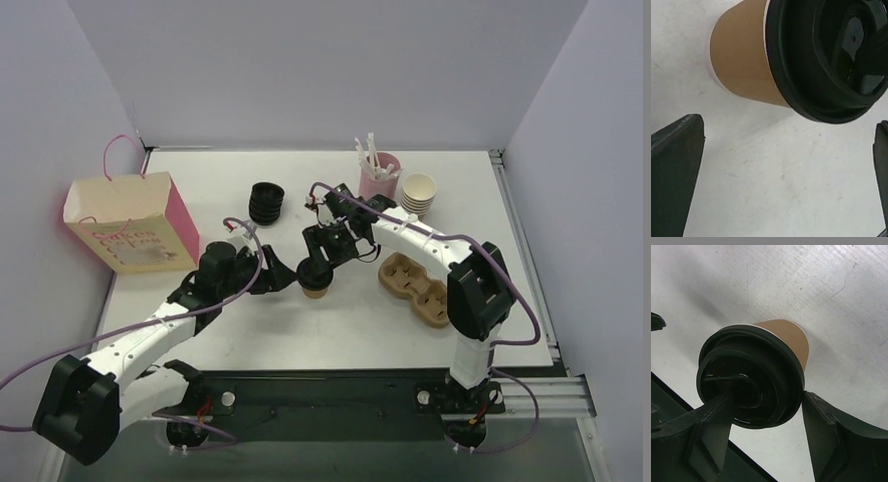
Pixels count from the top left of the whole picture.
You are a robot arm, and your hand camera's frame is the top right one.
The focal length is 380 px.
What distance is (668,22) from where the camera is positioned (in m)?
0.239

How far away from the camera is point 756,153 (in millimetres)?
282

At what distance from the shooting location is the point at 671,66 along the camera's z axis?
9.50 inches

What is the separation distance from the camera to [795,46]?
0.172m

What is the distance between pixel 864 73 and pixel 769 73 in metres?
0.047

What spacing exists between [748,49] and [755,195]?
0.125 metres

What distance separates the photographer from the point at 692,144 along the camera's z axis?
5.54 inches

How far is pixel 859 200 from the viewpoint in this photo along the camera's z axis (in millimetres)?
353

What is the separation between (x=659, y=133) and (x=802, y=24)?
3.16 inches

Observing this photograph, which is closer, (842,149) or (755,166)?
(755,166)

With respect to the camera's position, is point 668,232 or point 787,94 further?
point 787,94

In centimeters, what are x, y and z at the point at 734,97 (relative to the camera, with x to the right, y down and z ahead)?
(-2.4, -1.5, 26.9)

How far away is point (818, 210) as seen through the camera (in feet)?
1.055

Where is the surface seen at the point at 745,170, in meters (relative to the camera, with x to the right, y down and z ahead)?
(-0.017, 0.037, 0.277)

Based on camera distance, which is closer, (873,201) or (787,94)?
(787,94)

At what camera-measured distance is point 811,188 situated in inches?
12.44

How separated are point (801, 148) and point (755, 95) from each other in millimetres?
98
